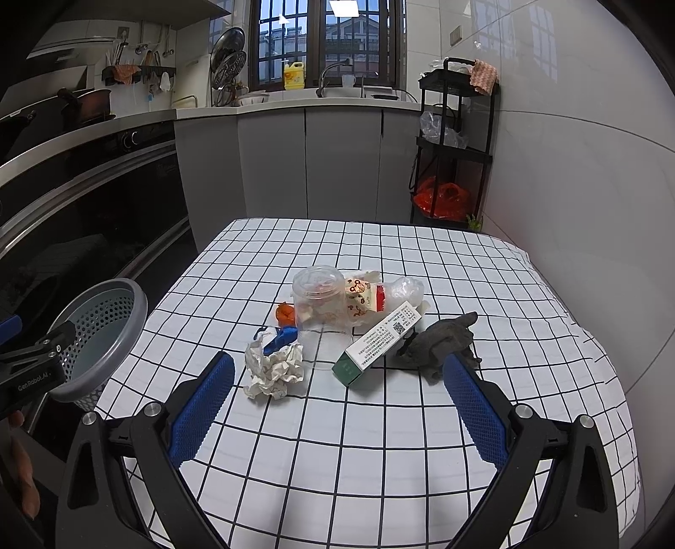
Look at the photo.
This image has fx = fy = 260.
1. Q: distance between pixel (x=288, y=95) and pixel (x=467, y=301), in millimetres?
about 1744 millimetres
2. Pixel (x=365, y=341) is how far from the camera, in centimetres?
about 23.4 centimetres
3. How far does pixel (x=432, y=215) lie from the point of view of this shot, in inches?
about 34.2 inches
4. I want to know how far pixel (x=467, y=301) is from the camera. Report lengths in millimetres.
about 364 millimetres
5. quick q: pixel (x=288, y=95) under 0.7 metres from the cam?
no
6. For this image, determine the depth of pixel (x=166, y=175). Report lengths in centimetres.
about 65.2 centimetres
